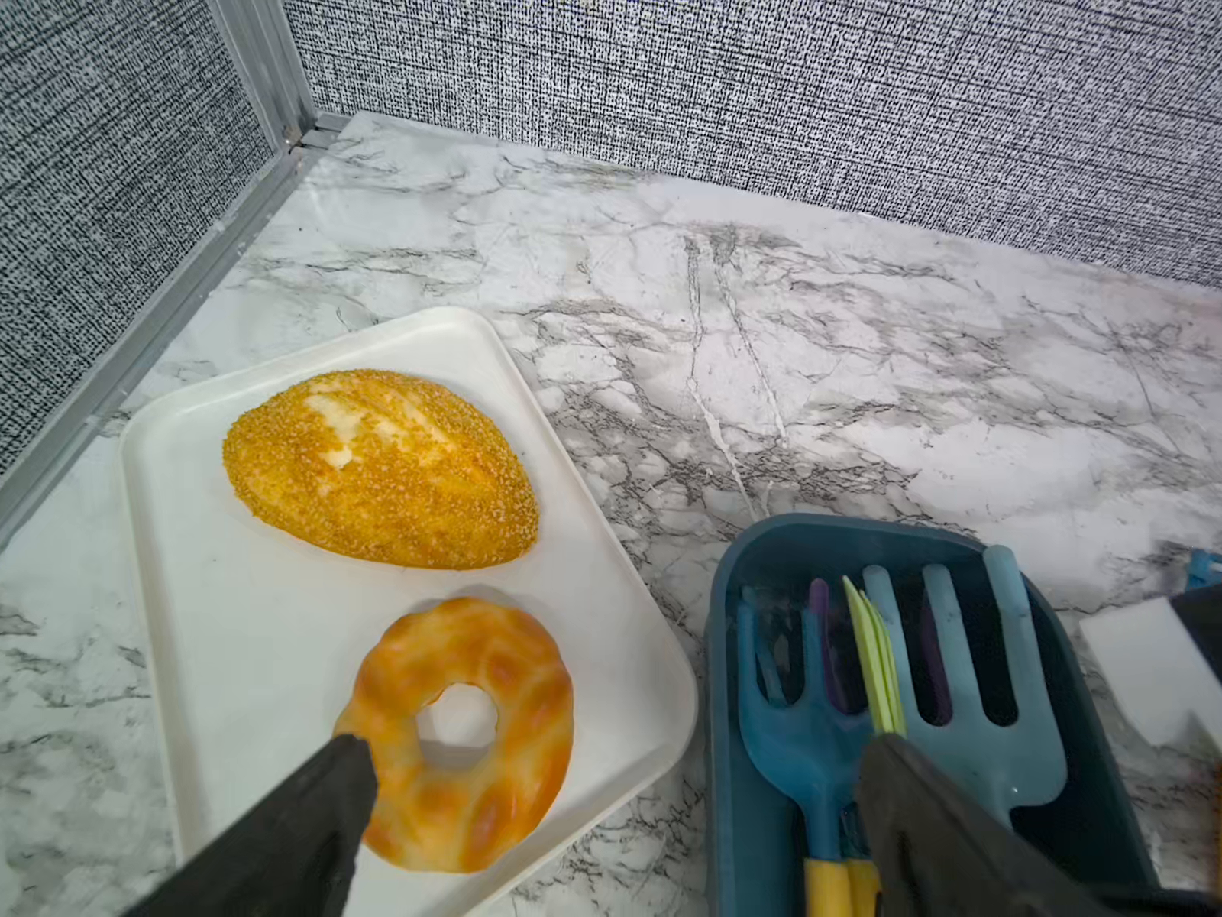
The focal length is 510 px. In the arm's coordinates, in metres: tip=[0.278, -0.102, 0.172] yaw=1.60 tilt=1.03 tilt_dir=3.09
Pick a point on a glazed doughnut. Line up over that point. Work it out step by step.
Glazed doughnut: at (450, 819)
Going straight down, the gripper lands at: (563, 785)
Offset right in the image ~ -0.045 m
Offset up in the image ~ -0.012 m
Image right, in the arm's axes = (cos(yaw), sin(yaw)) = (cos(1.60), sin(1.60)) = (-0.029, 1.000)
Image up, in the arm's axes = (-sin(yaw), cos(yaw)) = (-1.000, -0.029)
Move = offset right * image right + offset up * image up = -0.045 * (-0.029, 1.000) + (-0.012) * (-1.000, -0.029) = (0.013, -0.045) m
New position = tip + move = (0.278, -0.102) + (0.013, -0.045) = (0.291, -0.147) m
Distance to move = sqrt(0.013**2 + (-0.045)**2) = 0.047 m
Lined up before the move (within 0.02 m)? 0.047 >= 0.02, so no
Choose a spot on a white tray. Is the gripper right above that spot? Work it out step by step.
White tray: at (266, 616)
Going straight down, the gripper lands at: (563, 785)
Offset right in the image ~ -0.151 m
Offset up in the image ~ 0.069 m
Image right, in the arm's axes = (cos(yaw), sin(yaw)) = (cos(1.60), sin(1.60)) = (-0.029, 1.000)
Image up, in the arm's axes = (-sin(yaw), cos(yaw)) = (-1.000, -0.029)
Move = offset right * image right + offset up * image up = -0.151 * (-0.029, 1.000) + 0.069 * (-1.000, -0.029) = (-0.065, -0.153) m
New position = tip + move = (0.278, -0.102) + (-0.065, -0.153) = (0.213, -0.255) m
Distance to move = sqrt((-0.065)**2 + (-0.153)**2) = 0.166 m
Lined up (within 0.02 m)? 0.166 >= 0.02, so no
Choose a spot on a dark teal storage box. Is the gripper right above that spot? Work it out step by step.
Dark teal storage box: at (791, 549)
Going straight down, the gripper lands at: (563, 785)
Offset right in the image ~ 0.107 m
Offset up in the image ~ 0.094 m
Image right, in the arm's axes = (cos(yaw), sin(yaw)) = (cos(1.60), sin(1.60)) = (-0.029, 1.000)
Image up, in the arm's axes = (-sin(yaw), cos(yaw)) = (-1.000, -0.029)
Move = offset right * image right + offset up * image up = 0.107 * (-0.029, 1.000) + 0.094 * (-1.000, -0.029) = (-0.097, 0.104) m
New position = tip + move = (0.278, -0.102) + (-0.097, 0.104) = (0.181, 0.002) m
Distance to move = sqrt((-0.097)**2 + 0.104**2) = 0.142 m
Lined up (within 0.02 m)? 0.142 >= 0.02, so no
